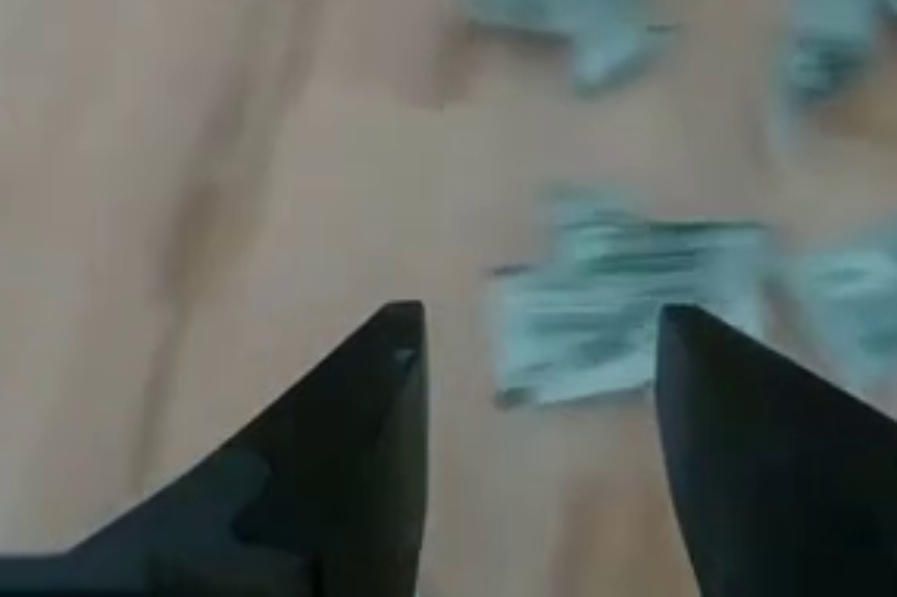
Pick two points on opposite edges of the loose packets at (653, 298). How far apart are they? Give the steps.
Physical span ≈ 6.3 cm
Opposite edges: (492, 298), (764, 298)
Span in the image = 764 − 492 = 272 px
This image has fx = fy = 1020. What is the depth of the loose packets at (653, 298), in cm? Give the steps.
Depth = focal length × physical span ÷ span in the image = 1020 × 6.3 ÷ 272 = 23.6 cm
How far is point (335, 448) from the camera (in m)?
0.072
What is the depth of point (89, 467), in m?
0.242
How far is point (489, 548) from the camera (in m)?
0.232
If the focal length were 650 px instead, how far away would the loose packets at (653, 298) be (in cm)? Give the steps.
Depth = focal length × physical span ÷ span in the image = 650 × 6.3 ÷ 272 = 15.1 cm
